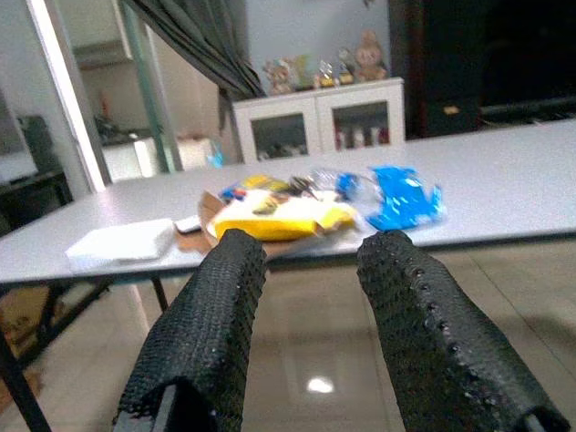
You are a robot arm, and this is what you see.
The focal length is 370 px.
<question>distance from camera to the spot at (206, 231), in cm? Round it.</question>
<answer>The spot at (206, 231) appears at a camera distance of 56 centimetres.</answer>
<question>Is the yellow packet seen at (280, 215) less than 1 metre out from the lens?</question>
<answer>yes</answer>
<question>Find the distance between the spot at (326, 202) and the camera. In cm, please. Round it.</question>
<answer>From the viewpoint of this photo, the spot at (326, 202) is 53 centimetres away.</answer>
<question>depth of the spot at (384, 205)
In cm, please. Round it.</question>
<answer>From where the picture was taken, the spot at (384, 205) is about 51 centimetres away.</answer>
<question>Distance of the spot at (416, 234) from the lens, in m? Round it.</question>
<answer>From the lens, the spot at (416, 234) is about 0.47 metres away.</answer>
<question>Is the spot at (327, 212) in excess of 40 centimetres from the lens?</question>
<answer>yes</answer>
